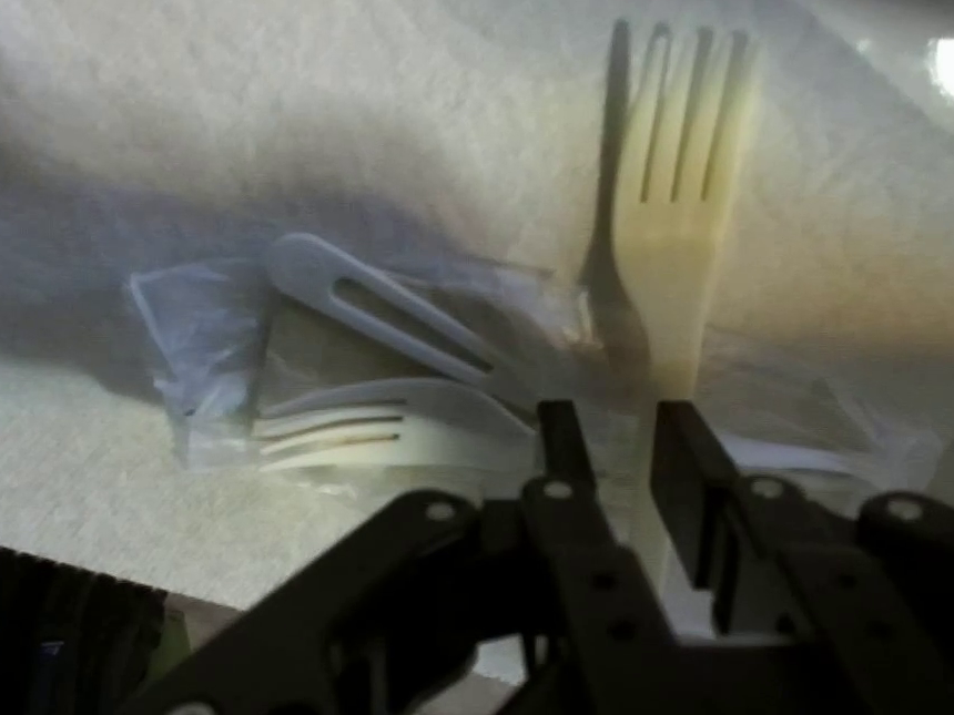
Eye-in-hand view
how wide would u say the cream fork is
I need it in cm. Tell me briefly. Close to 2.1 centimetres.
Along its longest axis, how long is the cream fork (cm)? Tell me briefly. It comes to about 5.2 centimetres.
